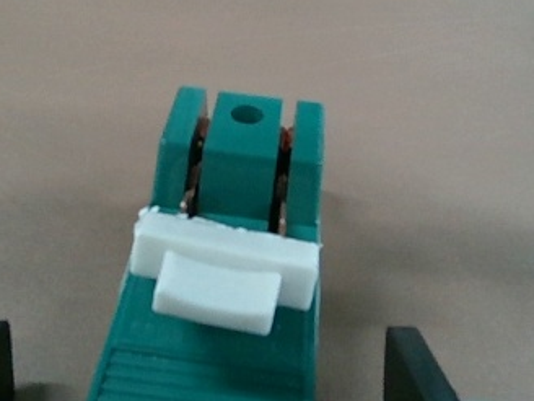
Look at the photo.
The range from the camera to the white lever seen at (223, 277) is 0.122 metres.
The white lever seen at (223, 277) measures 0.011 metres across.
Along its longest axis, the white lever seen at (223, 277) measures 0.023 metres.
